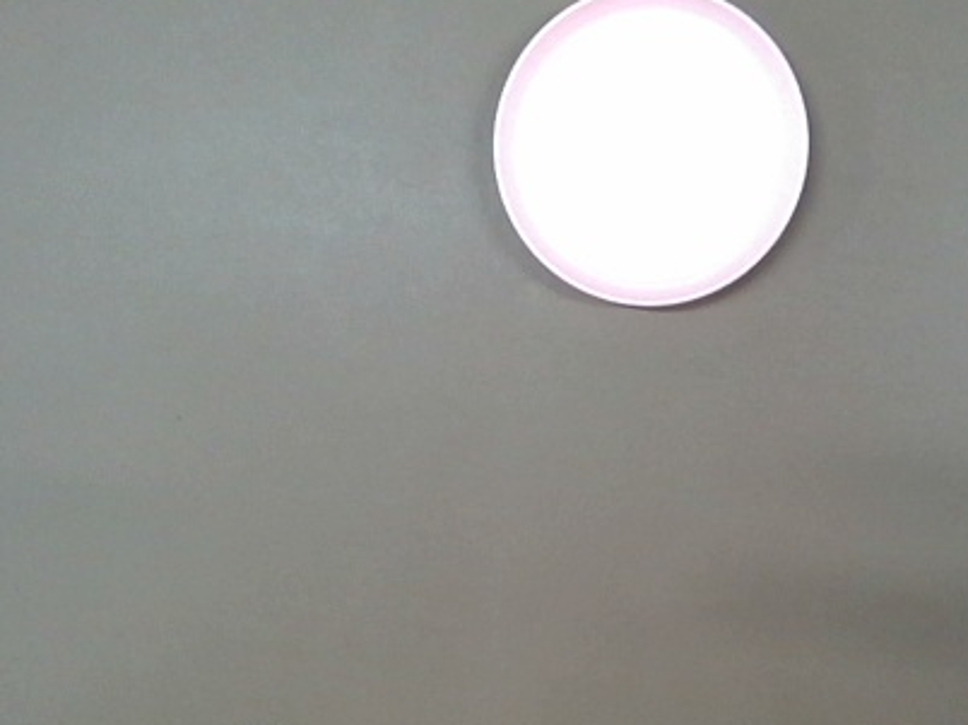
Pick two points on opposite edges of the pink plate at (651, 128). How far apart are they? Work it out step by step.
Physical size ≈ 20.0 cm
Opposite edges: (494, 144), (807, 144)
Size in pixels = 807 - 494 = 313 px
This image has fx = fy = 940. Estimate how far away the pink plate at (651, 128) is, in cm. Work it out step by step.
Distance from the camera = focal length · physical size / size in pixels = 940 · 20.0 / 313 = 60.1 cm
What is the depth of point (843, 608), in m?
0.640
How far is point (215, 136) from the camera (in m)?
0.621
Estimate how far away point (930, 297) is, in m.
0.615
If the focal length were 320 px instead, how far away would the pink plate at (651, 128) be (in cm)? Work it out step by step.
Distance from the camera = focal length · physical size / size in pixels = 320 · 20.0 / 313 = 20.4 cm
